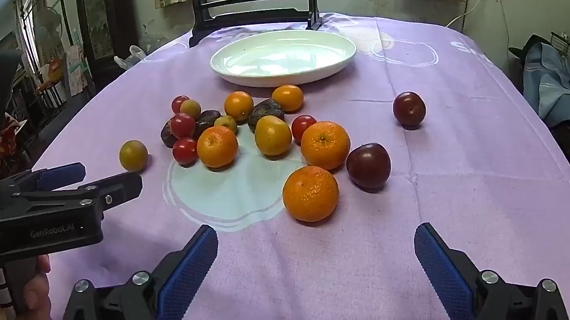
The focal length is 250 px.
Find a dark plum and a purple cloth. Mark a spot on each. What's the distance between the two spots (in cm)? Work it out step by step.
Dark plum: pixel (368, 165), depth ≈ 19.8 cm
Purple cloth: pixel (455, 165), depth ≈ 22.7 cm
Difference in the image plane ≈ 10.2 cm
Depth difference = 22.7 − 19.8 = 2.9 cm
Straight-line distance = √(difference in the image plane² + depth difference²) = √(10.2² + 2.9²) = 10.6 cm
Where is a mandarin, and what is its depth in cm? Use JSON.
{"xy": [311, 193], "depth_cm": 17.7}
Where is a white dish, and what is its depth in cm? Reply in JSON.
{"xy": [284, 55], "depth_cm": 44.4}
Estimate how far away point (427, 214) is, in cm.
19.0
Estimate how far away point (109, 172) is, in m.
0.23
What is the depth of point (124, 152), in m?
0.22
